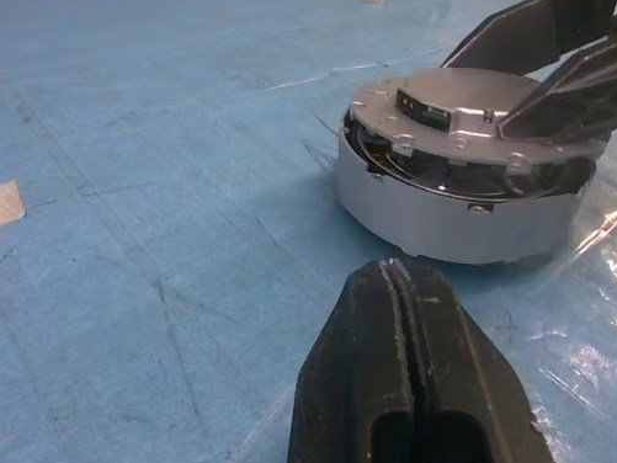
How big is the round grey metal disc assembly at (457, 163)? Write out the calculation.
True size ≈ 8.1 cm
Edges: (338, 143), (585, 186)
Size in pixels = sqrt((585 - 338)^2 + (186 - 143)^2) = 251 px
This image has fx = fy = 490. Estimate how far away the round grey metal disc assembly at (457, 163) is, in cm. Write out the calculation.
Distance = focal length * true size / size in pixels = 490 * 8.1 / 251 = 15.8 cm
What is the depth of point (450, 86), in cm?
17.2
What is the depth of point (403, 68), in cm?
29.5
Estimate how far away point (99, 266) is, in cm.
15.6
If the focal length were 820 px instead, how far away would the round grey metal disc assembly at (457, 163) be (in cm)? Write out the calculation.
Distance = focal length * true size / size in pixels = 820 * 8.1 / 251 = 26.5 cm
